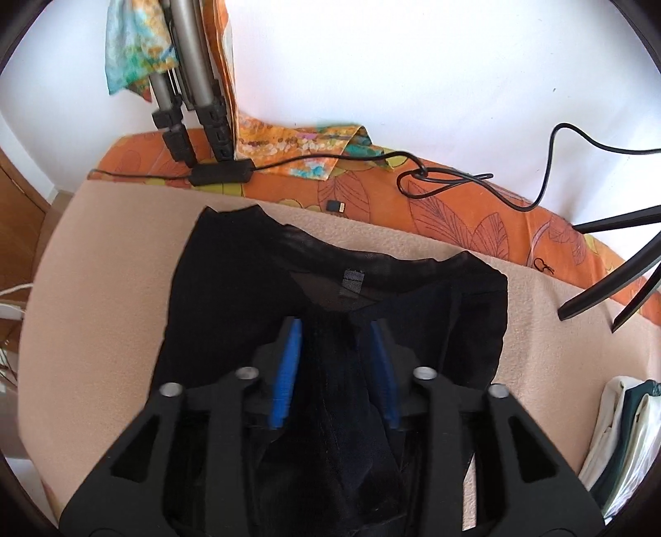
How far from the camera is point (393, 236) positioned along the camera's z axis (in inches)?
7.33

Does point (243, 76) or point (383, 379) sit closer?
point (383, 379)

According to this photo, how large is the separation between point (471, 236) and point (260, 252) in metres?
0.167

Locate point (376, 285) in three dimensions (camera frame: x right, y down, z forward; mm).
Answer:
(29, 16, 169)

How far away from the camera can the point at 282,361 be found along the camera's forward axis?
8.3cm

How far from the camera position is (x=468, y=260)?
17.5 centimetres

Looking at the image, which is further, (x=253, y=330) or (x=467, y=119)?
(x=467, y=119)

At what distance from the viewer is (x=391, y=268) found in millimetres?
173

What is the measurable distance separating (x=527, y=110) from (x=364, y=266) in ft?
0.612

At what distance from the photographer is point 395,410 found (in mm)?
63

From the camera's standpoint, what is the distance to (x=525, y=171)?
18.4 cm

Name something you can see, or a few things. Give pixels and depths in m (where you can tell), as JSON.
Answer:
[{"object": "looped cord", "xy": [446, 181]}, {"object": "orange flowered cloth", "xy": [454, 206], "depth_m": 0.201}]

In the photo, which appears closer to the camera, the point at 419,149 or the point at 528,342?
the point at 528,342

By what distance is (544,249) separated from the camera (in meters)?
0.186

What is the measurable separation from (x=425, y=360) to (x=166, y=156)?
332 millimetres

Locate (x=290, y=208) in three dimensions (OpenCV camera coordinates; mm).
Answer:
(-33, -41, 197)

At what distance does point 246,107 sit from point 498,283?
0.902 ft

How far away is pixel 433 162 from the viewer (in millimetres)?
222
